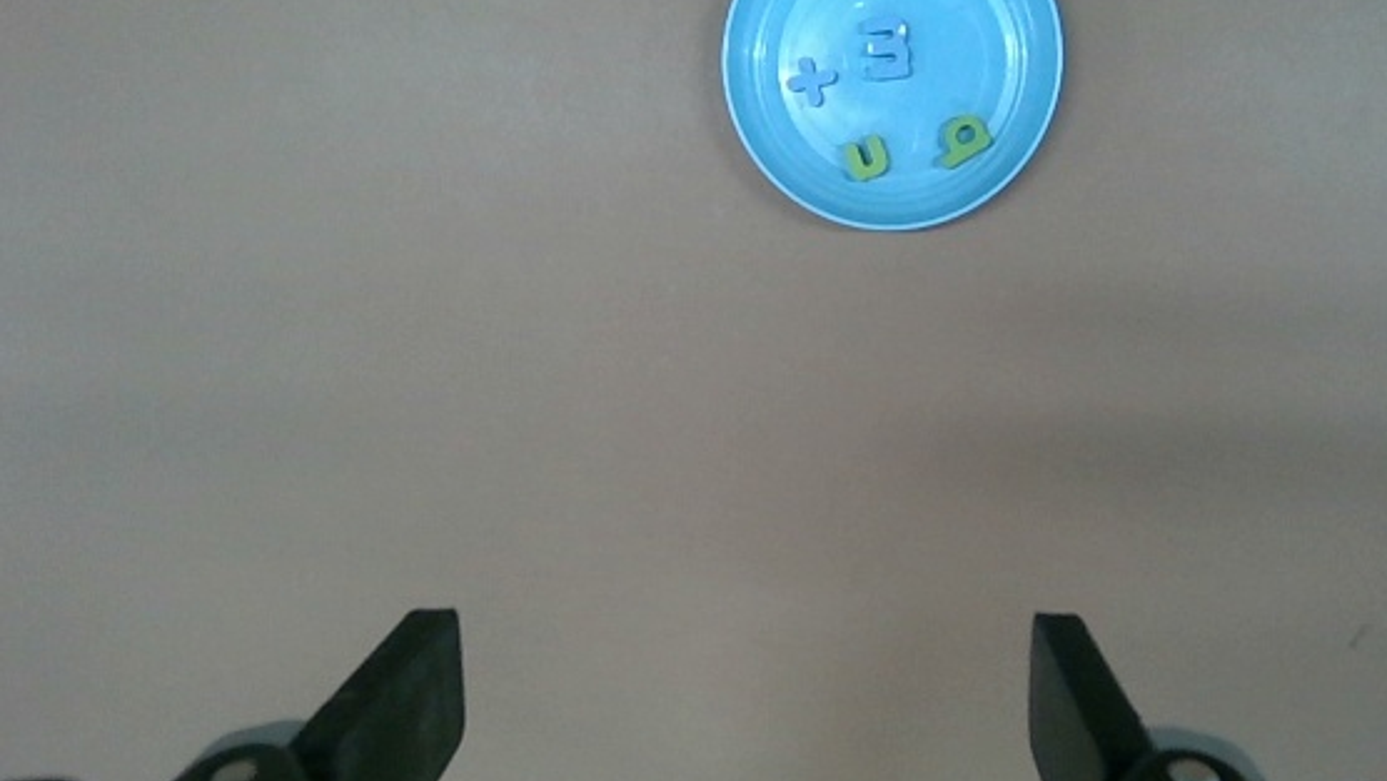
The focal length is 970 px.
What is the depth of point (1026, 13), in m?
0.57
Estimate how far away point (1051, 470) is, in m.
0.62
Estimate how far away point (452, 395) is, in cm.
63.5
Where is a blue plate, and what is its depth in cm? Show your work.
Position in the image: (894, 36)
Edge pixels: (724, 57), (1063, 57)
Span in the image = 1063 - 724 = 339 px
Actual span ≈ 19.9 cm
Depth = focal length * actual span / span in the image = 970 * 19.9 / 339 = 56.9 cm
